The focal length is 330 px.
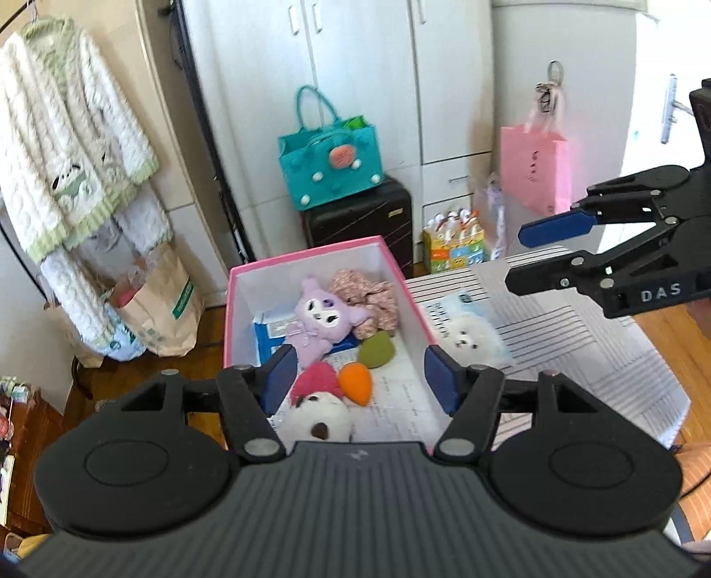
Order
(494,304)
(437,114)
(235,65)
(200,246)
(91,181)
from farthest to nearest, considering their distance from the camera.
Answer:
(200,246) → (437,114) → (235,65) → (91,181) → (494,304)

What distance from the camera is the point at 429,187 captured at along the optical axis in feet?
4.260

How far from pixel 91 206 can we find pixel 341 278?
72.9cm

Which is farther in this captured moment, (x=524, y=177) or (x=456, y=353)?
(x=524, y=177)

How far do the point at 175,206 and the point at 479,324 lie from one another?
1153 millimetres

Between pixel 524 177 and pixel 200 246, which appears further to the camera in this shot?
pixel 200 246

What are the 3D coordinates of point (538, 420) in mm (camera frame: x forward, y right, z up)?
(64, 42, -34)

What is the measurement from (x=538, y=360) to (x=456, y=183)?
1078 millimetres

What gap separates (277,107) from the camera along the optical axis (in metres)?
0.934

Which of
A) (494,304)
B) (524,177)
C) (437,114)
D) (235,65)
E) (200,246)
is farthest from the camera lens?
(200,246)

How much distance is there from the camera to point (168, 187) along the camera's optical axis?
106.1 centimetres

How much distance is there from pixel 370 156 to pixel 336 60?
0.343 meters

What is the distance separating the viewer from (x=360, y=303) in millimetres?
427

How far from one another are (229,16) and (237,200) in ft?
2.065

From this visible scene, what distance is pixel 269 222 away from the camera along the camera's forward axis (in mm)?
1173

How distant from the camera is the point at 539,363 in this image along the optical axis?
1.252ft

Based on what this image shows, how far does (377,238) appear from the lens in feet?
1.433

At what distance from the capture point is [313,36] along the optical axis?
823mm

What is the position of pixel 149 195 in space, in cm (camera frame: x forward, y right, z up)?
(100.4, -75.1, 28.3)

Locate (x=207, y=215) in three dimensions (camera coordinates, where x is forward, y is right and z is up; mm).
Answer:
(1219, -600, 234)

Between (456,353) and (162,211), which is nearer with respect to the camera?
(456,353)

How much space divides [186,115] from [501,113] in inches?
48.56

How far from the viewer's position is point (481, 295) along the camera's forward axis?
1.601ft
